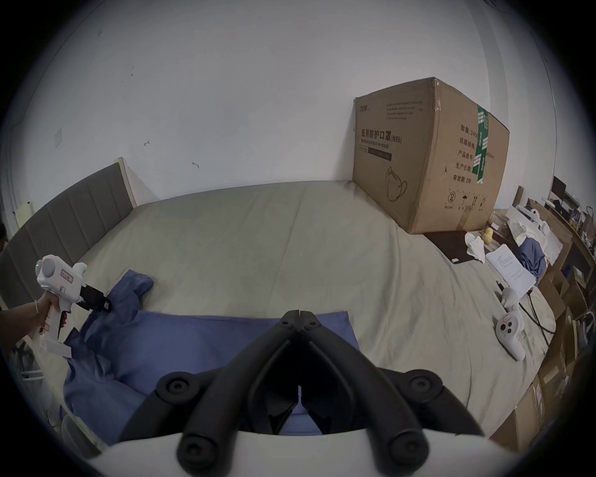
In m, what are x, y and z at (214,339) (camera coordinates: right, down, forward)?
(-0.138, 0.167, 0.242)

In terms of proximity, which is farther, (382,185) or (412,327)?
(382,185)

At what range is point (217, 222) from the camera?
0.59 metres

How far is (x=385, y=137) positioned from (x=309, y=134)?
1.436 feet

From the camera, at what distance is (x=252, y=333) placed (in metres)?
0.26

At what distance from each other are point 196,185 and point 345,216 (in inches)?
35.05

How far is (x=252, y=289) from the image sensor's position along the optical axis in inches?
13.43

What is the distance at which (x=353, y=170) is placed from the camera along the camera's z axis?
3.186ft

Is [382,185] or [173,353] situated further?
[382,185]

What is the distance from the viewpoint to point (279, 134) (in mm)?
840

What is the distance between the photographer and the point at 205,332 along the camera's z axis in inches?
9.91

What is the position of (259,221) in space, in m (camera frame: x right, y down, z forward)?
(-0.126, -0.057, 0.580)

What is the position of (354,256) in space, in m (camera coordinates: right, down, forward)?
(0.140, 0.043, 0.422)

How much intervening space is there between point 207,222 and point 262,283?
381mm

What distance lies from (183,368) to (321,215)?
1.845 feet

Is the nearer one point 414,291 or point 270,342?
point 270,342

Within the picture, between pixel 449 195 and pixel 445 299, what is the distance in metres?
0.35

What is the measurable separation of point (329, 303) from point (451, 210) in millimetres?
544

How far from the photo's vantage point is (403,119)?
0.43 metres

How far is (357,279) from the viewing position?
0.36 metres

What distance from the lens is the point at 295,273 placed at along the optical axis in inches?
14.93

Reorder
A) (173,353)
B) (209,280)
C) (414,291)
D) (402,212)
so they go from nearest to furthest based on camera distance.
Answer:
(173,353) < (414,291) < (209,280) < (402,212)

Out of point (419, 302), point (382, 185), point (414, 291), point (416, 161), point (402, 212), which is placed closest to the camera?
point (419, 302)
